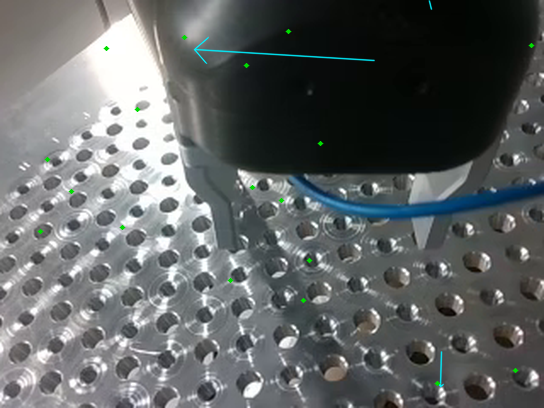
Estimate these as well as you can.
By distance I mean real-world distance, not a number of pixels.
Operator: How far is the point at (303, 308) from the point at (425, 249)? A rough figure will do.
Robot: ~49 mm
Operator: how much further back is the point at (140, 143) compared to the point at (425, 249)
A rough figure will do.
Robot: ~72 mm
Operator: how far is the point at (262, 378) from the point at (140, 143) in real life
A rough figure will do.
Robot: ~135 mm
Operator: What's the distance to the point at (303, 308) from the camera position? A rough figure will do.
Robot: ~183 mm
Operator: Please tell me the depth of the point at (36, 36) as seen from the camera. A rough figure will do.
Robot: ~345 mm
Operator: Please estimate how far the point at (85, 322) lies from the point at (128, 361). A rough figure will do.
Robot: ~26 mm
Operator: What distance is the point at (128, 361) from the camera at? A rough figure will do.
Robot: ~184 mm
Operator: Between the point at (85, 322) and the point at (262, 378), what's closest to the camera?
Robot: The point at (262, 378)
